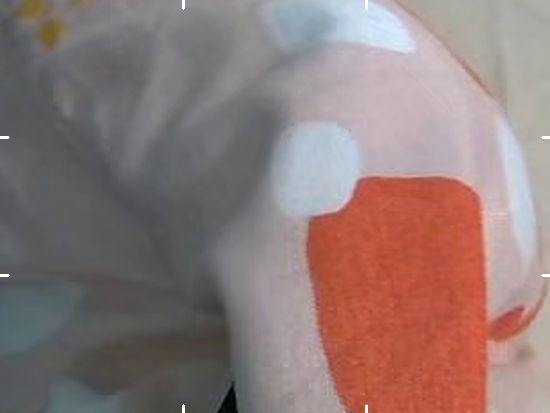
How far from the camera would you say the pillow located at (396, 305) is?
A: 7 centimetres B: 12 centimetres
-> A
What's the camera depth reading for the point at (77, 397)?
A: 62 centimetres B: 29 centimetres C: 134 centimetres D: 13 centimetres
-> D
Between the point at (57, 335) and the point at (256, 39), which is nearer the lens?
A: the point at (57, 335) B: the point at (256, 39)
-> B
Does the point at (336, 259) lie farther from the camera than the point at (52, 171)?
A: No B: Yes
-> A
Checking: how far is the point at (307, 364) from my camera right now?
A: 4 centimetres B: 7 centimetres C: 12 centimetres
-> B
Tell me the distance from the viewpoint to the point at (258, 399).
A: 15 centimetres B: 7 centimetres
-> B
